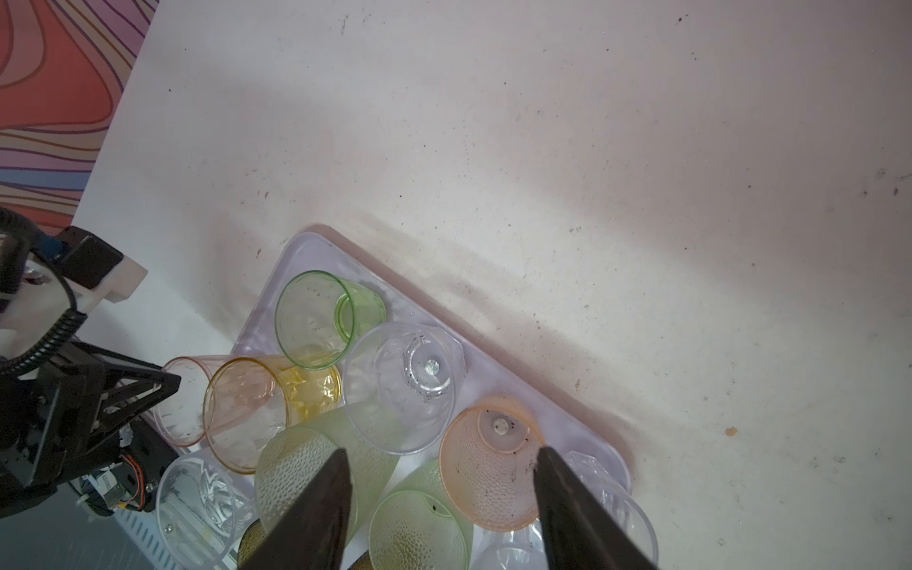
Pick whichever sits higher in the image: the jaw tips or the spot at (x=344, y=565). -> the jaw tips
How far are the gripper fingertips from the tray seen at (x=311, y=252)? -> 0.304 m
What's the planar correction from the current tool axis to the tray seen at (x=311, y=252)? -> left: 0.144 m / down: 0.039 m
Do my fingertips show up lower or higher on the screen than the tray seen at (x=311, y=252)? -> lower
